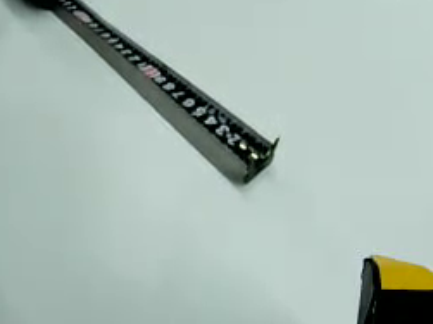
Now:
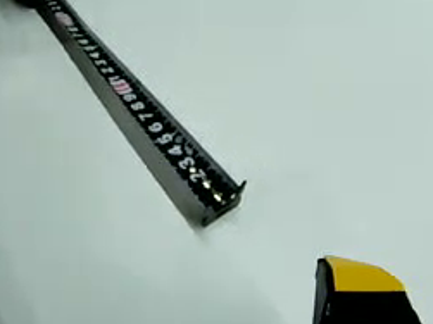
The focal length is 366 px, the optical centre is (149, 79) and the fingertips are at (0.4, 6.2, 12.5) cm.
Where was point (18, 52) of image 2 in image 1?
[39, 48]
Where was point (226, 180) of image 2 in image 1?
[259, 141]
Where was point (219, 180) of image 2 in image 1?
[254, 140]
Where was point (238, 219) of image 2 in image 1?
[273, 174]
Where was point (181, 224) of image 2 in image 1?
[223, 184]
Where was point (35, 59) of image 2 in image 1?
[58, 54]
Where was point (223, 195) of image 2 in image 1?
[259, 153]
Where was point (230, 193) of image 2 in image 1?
[265, 151]
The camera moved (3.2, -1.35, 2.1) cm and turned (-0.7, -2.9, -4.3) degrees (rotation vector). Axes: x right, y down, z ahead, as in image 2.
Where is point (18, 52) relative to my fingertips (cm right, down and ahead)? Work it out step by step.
Match in image 1: (39, 48)
Lens distortion: too large to triangulate
Estimated depth ~ 28.3 cm
Right of the camera ~ -10.6 cm
Down from the camera ~ -2.2 cm
Offset = (right, down, depth) - fingertips = (-10.6, -2.2, 28.3) - (0.4, 6.2, 12.5) = (-11.0, -8.4, 15.8) cm
Between the fingers? no
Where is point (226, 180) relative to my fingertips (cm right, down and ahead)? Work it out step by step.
Match in image 1: (259, 141)
Lens distortion: small
Corrected for the turn = (259, 141) rotated by (0.7, 2.9, 4.3) degrees = (274, 146)
Disparity in x = 274 - 226 = 48 px
Pixels from centre = 274 - 149 = 125 px
Depth = (focal length * move right - pixels from centre * move ahead) / disparity = (366 * 3.2 - 125 * 2.1) / 48 = (1171.2 - 262.5) / 48 = 908.7 / 48 = 18.9 cm
Right of the camera ~ 4.1 cm
Down from the camera ~ 5.4 cm
Offset = (right, down, depth) - fingertips = (4.1, 5.4, 18.9) - (0.4, 6.2, 12.5) = (3.7, -0.8, 6.4) cm
Between the fingers? no
